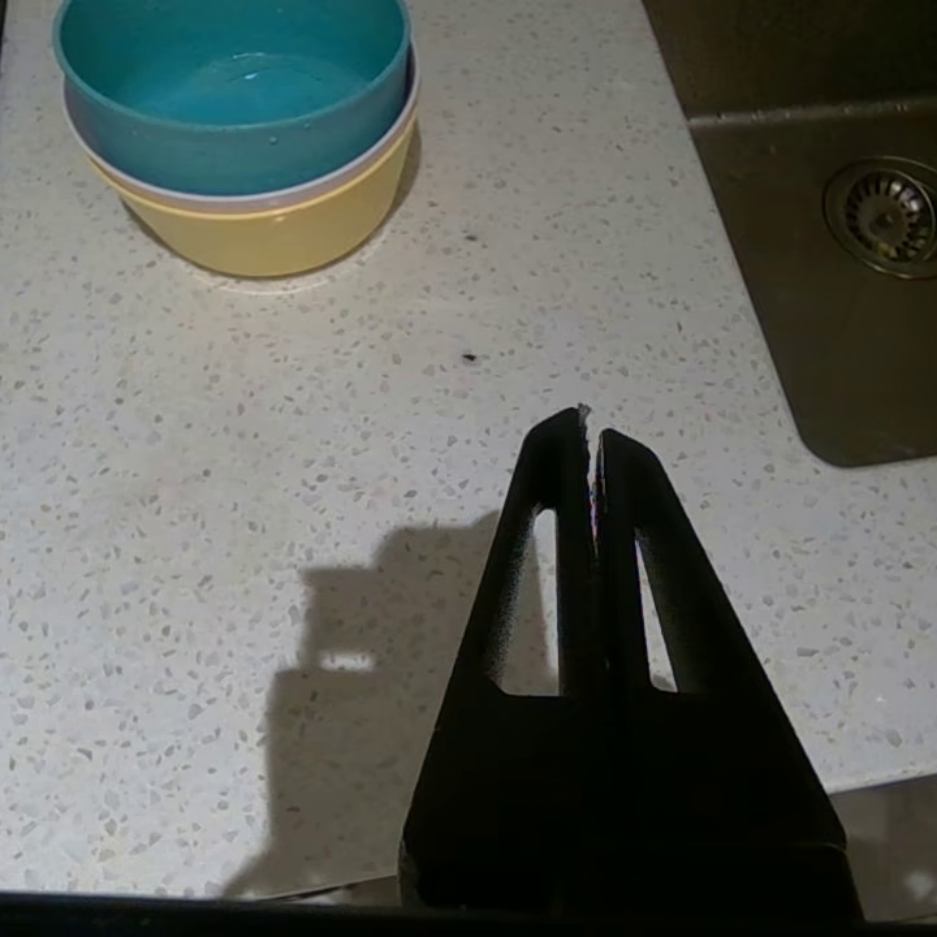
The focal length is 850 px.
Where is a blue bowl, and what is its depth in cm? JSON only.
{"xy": [241, 95], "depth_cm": 34.0}
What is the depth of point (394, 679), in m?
0.257
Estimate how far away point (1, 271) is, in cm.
31.8
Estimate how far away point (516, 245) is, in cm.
34.0
